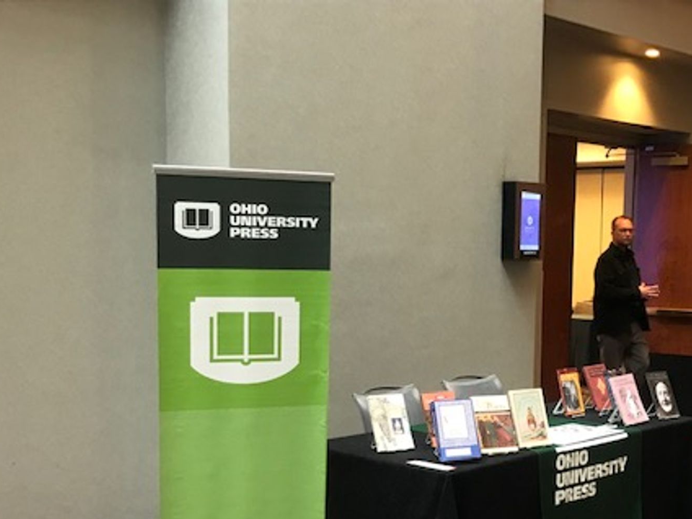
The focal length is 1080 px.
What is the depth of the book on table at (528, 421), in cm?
434.0
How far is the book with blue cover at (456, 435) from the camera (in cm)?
404.7
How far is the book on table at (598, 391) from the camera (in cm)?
500.4
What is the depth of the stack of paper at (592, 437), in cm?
458.2
